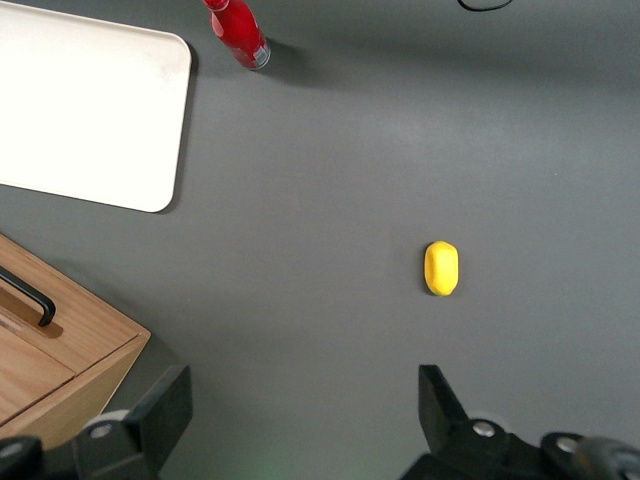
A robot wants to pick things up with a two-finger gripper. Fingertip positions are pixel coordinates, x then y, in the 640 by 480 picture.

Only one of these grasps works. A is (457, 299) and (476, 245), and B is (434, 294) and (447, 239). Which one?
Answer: B

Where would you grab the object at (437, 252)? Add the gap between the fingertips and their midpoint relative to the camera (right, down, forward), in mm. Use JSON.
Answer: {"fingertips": [[417, 267], [459, 267]], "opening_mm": 63, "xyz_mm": [172, 41, 582]}

